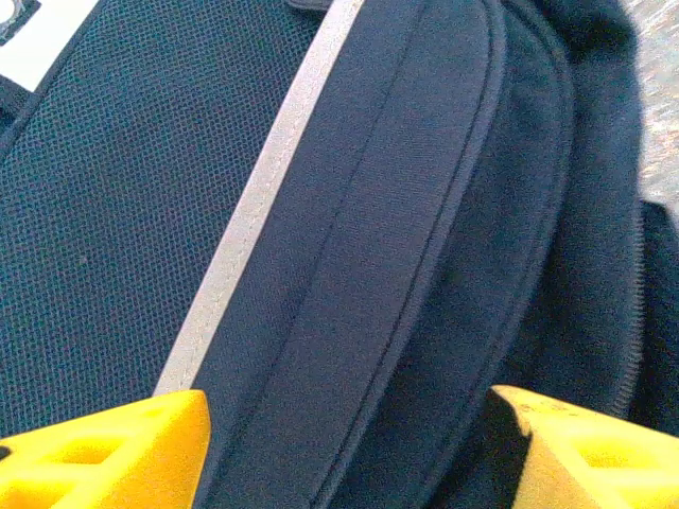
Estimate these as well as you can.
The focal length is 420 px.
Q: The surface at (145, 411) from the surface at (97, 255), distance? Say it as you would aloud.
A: eight centimetres
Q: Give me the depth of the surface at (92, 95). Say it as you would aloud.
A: fifteen centimetres
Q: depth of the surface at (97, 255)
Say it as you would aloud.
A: fourteen centimetres
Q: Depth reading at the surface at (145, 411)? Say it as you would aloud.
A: eight centimetres
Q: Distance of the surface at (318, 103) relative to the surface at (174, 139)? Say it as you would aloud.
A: five centimetres
